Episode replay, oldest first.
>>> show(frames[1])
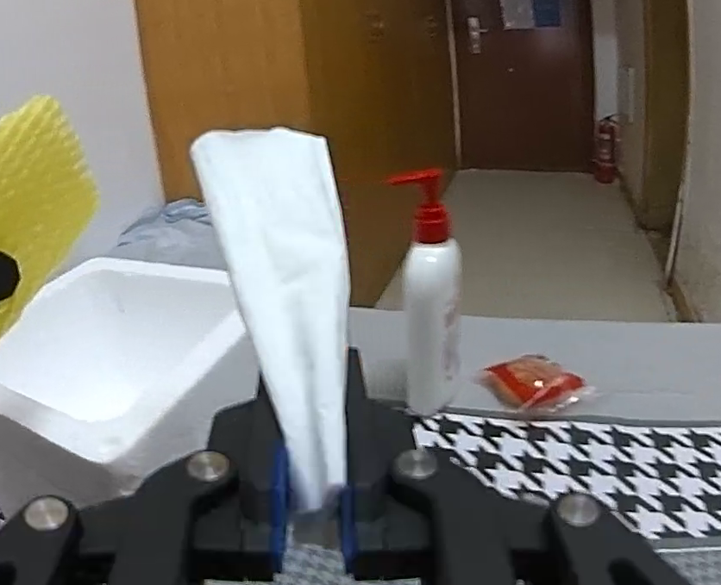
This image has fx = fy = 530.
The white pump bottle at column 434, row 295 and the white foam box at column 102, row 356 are 25.7 centimetres apart.
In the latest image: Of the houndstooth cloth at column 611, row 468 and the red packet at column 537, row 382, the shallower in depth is the houndstooth cloth.
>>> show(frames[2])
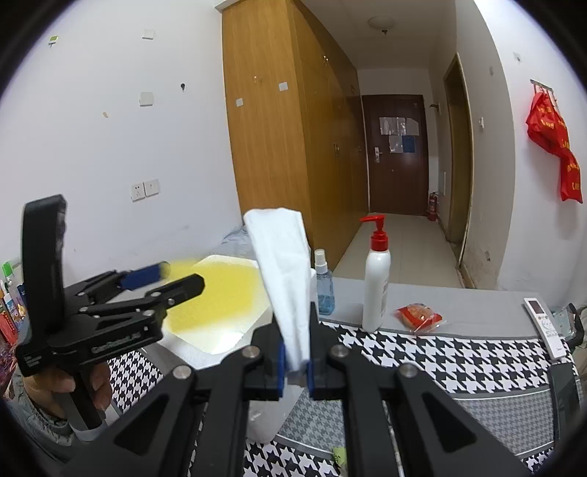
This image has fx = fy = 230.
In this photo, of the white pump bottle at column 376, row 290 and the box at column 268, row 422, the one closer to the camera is the box.
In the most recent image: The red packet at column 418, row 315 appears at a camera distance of 34.6 centimetres.
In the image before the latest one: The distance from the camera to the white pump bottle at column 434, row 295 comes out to 39.1 centimetres.
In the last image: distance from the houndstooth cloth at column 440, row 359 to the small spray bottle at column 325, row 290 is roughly 25.0 centimetres
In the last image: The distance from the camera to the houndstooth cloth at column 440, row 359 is 27.0 centimetres.
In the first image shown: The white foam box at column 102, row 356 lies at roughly 37.2 centimetres from the camera.
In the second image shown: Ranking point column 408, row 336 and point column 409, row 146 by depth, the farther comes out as point column 409, row 146.
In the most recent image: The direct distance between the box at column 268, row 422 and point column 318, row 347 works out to 18.3 centimetres.
